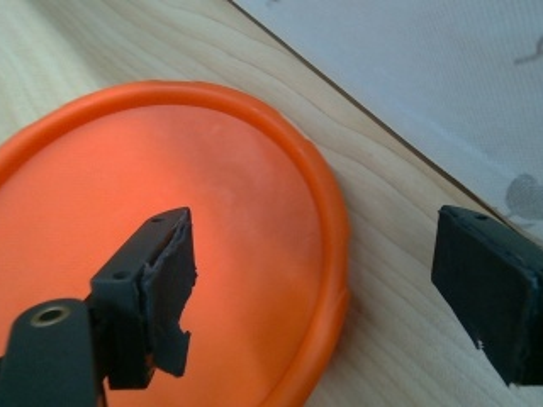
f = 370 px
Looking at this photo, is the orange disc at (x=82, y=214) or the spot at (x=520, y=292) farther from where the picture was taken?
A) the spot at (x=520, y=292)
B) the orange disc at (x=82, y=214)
B
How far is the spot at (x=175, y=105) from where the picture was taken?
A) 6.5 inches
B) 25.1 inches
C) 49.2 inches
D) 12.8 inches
A
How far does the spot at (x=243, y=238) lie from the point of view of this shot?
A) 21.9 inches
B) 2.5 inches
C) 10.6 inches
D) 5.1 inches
D
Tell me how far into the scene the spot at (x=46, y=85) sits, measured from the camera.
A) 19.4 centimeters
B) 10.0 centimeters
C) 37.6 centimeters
A
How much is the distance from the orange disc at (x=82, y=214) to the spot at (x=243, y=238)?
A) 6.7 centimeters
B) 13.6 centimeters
A
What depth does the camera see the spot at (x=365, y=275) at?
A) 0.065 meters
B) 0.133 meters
B
